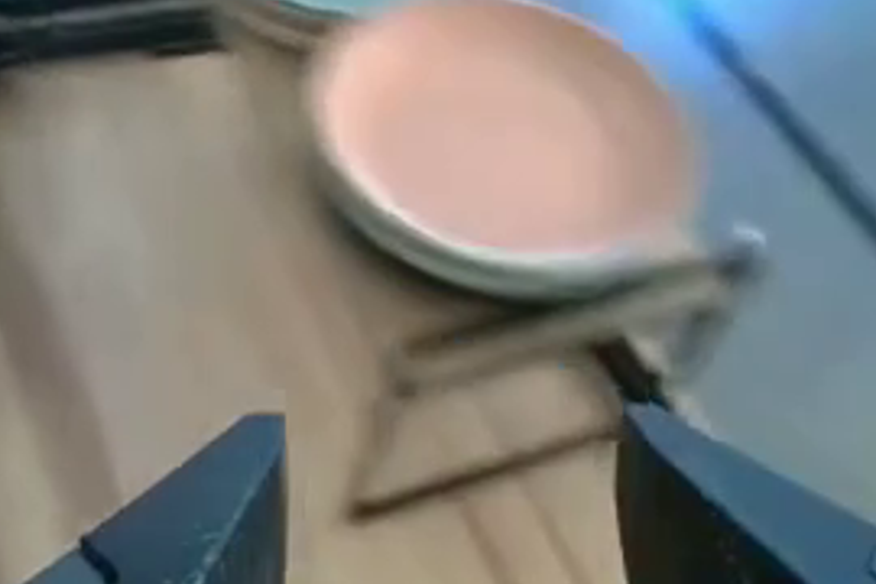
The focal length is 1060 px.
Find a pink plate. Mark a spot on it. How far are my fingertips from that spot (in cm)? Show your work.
Where the fingertips would meet: at (461, 454), depth ≈ 10.9 cm
Pink plate: at (501, 128), depth ≈ 56.1 cm
Forward = object depth − fingertip depth = 56.1 − 10.9 = 45.2 cm
Right of the fingertips ≈ 6.5 cm
Down from the fingertips ≈ -9.6 cm
Distance = √(forward² + right² + down²) = √(45.2² + 6.5² + (-9.6)²) = 46.7 cm
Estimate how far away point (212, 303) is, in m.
0.69
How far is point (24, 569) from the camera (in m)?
0.56
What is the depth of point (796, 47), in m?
2.43
